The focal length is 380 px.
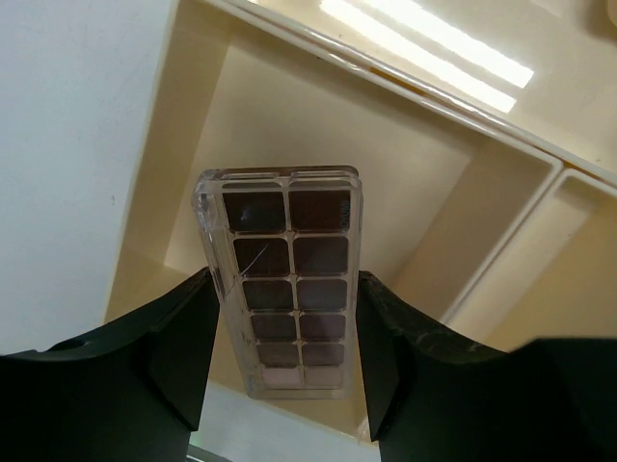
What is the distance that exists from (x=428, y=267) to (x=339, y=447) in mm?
195

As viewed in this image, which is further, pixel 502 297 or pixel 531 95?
pixel 502 297

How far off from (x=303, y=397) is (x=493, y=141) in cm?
15.8

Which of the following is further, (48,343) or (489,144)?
(48,343)

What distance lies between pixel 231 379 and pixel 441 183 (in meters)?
0.156

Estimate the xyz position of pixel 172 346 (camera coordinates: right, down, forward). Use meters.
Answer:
(-0.032, 0.028, 0.094)

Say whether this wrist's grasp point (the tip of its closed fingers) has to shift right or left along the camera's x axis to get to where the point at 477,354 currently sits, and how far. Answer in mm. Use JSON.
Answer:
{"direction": "right", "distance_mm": 37}

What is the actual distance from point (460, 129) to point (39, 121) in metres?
0.243

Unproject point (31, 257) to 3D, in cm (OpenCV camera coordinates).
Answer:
(-19.2, 1.6, 26.6)

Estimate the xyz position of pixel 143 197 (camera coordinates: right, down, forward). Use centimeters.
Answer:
(-7.1, -1.7, 17.0)

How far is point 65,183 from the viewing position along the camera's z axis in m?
0.239

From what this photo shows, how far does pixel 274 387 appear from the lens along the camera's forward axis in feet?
0.580

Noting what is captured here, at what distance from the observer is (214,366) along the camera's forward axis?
201mm

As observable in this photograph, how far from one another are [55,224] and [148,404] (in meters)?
0.222

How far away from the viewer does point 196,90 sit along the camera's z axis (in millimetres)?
177

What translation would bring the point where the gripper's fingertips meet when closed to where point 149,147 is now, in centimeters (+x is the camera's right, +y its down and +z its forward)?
(-5.7, -5.3, 0.6)

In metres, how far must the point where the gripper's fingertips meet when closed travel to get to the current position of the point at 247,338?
0.033

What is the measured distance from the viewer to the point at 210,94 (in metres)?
0.200

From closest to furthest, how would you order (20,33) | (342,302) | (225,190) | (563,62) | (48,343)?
1. (225,190)
2. (342,302)
3. (563,62)
4. (20,33)
5. (48,343)

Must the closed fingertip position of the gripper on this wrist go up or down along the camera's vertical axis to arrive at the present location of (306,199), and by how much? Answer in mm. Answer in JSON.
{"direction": "up", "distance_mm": 28}

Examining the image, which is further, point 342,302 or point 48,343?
point 48,343

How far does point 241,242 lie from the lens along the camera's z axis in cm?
12.8

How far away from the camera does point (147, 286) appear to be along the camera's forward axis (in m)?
0.227

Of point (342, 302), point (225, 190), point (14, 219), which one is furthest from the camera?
point (14, 219)

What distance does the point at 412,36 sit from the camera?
7.21 inches

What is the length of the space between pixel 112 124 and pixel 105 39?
1.76 inches

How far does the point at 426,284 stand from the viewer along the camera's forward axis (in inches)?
7.74
